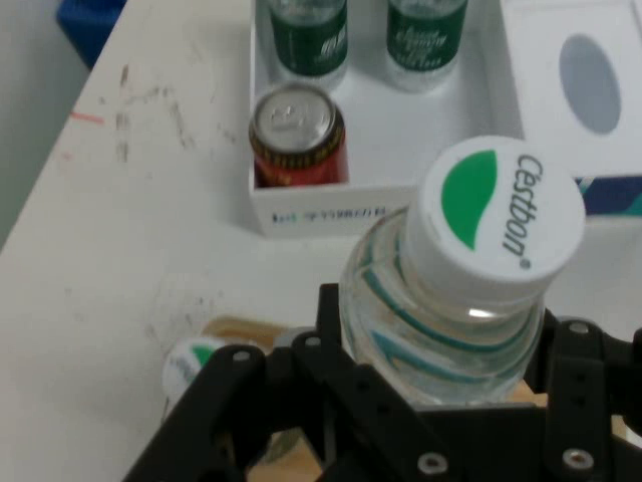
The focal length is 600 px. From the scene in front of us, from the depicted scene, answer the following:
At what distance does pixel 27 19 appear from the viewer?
0.663 m

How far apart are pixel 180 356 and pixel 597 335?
168 millimetres

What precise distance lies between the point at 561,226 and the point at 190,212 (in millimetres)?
404

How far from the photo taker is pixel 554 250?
0.401 feet

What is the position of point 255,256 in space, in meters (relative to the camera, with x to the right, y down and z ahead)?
(-0.052, 0.013, 0.478)

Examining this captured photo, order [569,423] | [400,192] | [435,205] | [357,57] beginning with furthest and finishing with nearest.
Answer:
1. [357,57]
2. [400,192]
3. [435,205]
4. [569,423]

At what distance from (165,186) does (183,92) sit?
0.094 meters

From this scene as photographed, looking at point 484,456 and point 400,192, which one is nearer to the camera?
point 484,456

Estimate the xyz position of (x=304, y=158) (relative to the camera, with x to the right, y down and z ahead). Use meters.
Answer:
(-0.011, -0.052, 0.387)

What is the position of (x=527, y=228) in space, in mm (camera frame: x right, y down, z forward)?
(42, -2, 124)

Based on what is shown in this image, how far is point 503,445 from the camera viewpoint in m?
0.109

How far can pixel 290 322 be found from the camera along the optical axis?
45.4 cm

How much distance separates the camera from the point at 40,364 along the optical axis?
455 mm

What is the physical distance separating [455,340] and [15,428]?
401 mm

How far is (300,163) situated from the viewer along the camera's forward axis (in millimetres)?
390

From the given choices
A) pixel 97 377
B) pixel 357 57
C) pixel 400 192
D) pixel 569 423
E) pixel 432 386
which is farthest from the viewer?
pixel 357 57

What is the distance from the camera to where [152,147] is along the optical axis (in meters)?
0.523

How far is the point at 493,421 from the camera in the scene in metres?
0.116

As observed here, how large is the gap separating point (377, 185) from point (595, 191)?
0.153 metres

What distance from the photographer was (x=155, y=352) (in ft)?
1.483

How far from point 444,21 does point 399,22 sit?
1.30 inches

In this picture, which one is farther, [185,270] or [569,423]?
[185,270]

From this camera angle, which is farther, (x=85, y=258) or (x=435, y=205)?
(x=85, y=258)
